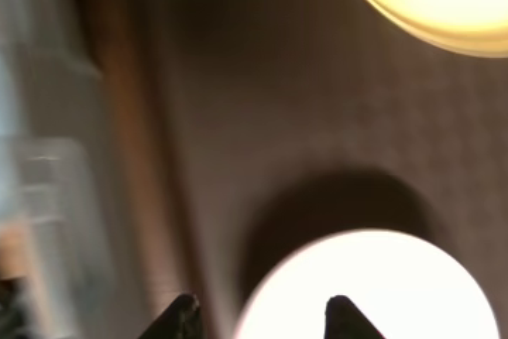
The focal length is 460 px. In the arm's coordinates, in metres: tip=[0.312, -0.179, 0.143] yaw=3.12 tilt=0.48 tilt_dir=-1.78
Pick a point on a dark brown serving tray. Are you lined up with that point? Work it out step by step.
Dark brown serving tray: pixel (298, 116)
Spot straight below the gripper: (225, 226)
Offset right in the image ≈ 0.038 m
Offset up in the image ≈ 0.059 m
Image right, in the arm's axes = (cos(yaw), sin(yaw)) = (cos(3.12), sin(3.12)) = (-1.000, 0.022)
Image up, in the arm's axes = (-sin(yaw), cos(yaw)) = (-0.022, -1.000)
Move = offset right × image right + offset up × image up = 0.038 × (-1.000, 0.022) + 0.059 × (-0.022, -1.000) = (-0.039, -0.058) m
New position = tip + move = (0.312, -0.179) + (-0.039, -0.058) = (0.273, -0.237) m
Length of the move = √((-0.039)² + (-0.058)²) = 0.070 m
Lined up (within 0.02 m)? 0.070 ≥ 0.02, so no
